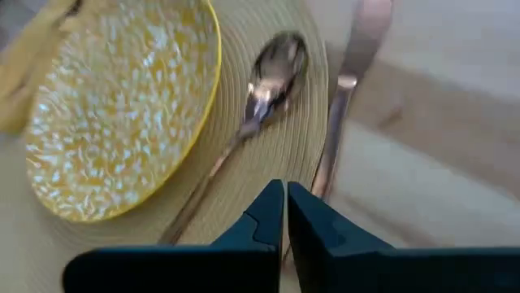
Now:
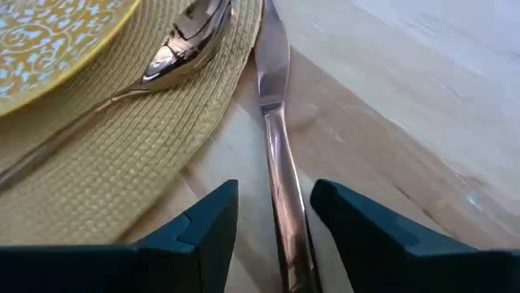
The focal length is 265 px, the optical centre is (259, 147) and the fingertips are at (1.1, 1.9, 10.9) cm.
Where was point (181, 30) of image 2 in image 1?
[267, 73]
